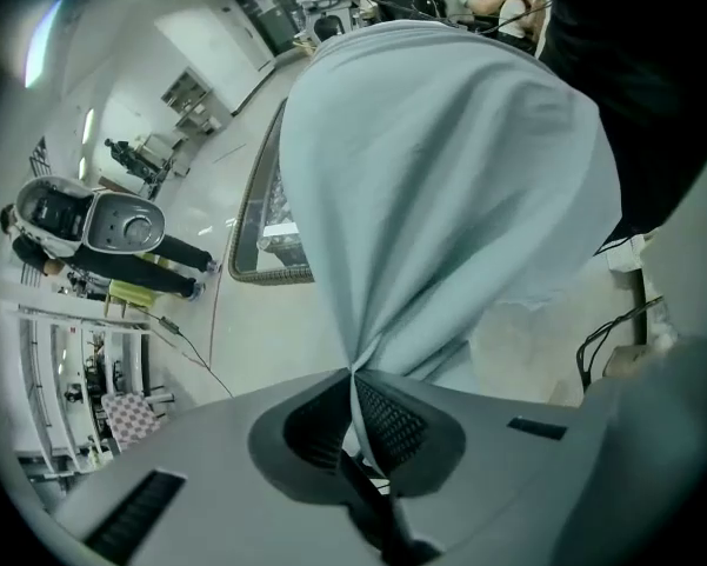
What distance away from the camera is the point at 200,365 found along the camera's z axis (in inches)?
45.18

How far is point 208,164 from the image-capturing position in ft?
6.135

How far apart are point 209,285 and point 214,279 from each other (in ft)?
0.255

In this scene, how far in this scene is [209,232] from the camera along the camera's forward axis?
141.6cm

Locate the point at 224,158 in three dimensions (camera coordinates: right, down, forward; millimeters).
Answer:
(-1699, -1639, 1735)

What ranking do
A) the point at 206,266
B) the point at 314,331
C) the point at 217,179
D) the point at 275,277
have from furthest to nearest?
the point at 217,179, the point at 206,266, the point at 314,331, the point at 275,277

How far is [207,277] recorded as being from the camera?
128.9cm

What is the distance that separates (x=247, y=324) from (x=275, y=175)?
1.058 m

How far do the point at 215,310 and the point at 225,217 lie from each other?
33.76 inches

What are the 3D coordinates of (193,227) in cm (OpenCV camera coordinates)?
(-180.6, -62.4, 155.6)

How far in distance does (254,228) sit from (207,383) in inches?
62.47

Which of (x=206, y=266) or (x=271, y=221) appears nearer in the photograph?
(x=271, y=221)

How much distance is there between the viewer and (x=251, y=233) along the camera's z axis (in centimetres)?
29.1

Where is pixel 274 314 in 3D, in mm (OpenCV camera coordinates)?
(-483, 196, 1030)

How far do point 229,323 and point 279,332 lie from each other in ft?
1.527

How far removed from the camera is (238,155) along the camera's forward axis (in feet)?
5.300

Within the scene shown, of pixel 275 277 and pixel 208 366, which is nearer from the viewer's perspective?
pixel 275 277

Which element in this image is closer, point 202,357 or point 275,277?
point 275,277

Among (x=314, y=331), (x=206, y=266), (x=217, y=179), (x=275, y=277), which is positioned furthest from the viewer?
(x=217, y=179)

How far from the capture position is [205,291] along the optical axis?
1267 mm

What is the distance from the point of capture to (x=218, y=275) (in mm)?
1247

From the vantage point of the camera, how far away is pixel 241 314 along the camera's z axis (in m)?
1.102

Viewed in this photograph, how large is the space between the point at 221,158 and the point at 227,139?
519 mm
